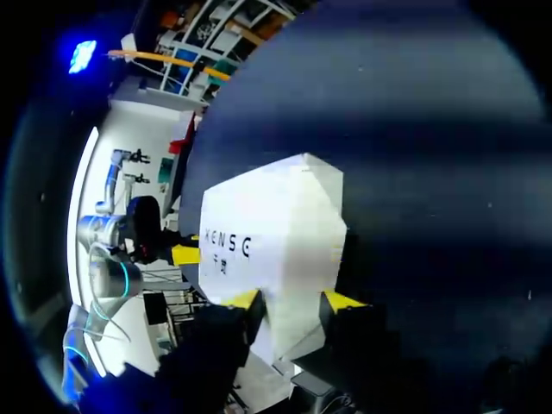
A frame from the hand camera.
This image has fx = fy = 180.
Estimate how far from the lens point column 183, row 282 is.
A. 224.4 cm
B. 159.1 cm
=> B
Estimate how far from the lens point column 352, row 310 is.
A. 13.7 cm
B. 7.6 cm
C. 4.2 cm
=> B
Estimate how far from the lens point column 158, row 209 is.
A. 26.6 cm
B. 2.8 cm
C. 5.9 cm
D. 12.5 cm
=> A
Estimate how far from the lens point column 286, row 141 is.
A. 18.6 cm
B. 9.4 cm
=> A
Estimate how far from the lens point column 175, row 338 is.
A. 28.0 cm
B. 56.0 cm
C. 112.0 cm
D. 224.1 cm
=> C
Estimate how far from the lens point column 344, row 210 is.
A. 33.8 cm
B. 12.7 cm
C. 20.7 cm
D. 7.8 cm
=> B
